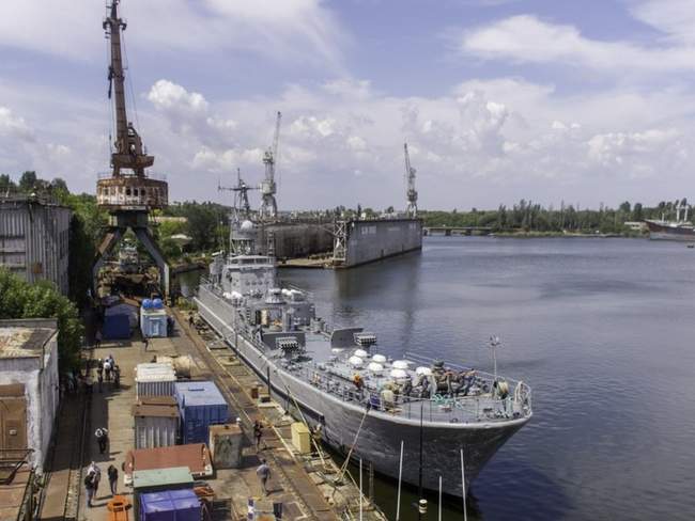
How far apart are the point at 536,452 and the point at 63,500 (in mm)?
20711

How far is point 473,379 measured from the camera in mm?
26859

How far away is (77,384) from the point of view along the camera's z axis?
105ft

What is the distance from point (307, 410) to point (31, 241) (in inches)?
851

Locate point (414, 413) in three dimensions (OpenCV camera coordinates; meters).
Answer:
(2.50, 5.74, 23.81)

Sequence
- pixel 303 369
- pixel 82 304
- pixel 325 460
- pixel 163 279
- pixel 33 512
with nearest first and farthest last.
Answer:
pixel 33 512
pixel 325 460
pixel 303 369
pixel 82 304
pixel 163 279

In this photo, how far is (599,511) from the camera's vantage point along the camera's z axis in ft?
81.3

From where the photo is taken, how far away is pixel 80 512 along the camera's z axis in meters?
19.5

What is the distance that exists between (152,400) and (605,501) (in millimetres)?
18570

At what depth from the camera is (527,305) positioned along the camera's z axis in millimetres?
72375

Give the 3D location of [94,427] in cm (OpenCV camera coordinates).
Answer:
(-1067, 706, 2684)

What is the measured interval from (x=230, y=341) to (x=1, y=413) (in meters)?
22.3

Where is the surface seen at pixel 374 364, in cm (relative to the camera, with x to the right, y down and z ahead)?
(121, 464, 2833)

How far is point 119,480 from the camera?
21.8 m

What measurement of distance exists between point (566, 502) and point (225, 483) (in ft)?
44.6

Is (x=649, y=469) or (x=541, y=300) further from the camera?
(x=541, y=300)

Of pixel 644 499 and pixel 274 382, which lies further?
pixel 274 382

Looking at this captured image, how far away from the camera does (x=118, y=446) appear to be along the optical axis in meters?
24.7

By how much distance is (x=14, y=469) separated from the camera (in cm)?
1922

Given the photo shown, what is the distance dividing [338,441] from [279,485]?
5546 mm

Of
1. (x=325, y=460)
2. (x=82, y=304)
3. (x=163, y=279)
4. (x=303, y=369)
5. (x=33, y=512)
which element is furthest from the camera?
(x=163, y=279)

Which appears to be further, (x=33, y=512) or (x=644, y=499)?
(x=644, y=499)

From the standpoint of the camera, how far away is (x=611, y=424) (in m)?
33.9
